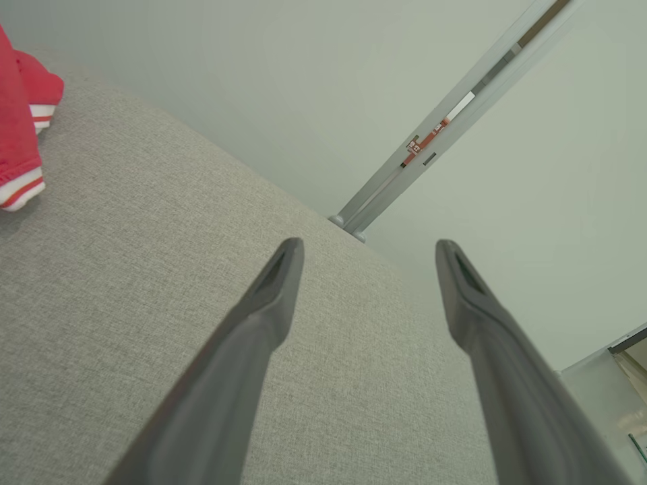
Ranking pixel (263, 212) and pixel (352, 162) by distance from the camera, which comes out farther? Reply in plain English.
Pixel (352, 162), it's more distant.

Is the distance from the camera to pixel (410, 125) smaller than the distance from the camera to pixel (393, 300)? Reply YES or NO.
NO.

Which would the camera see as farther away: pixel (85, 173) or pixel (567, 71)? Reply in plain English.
The farther one is pixel (567, 71).

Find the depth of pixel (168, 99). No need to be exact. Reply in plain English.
26 inches.

